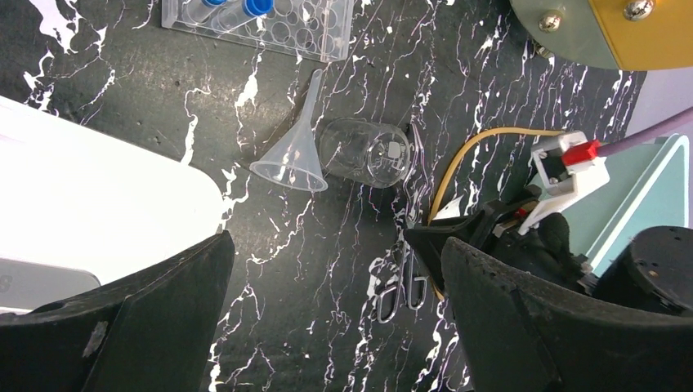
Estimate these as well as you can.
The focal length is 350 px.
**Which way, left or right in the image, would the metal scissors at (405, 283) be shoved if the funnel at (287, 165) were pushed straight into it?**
right

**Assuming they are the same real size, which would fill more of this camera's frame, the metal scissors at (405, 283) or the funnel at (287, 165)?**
the funnel

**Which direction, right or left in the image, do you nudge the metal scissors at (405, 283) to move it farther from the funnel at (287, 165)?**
right

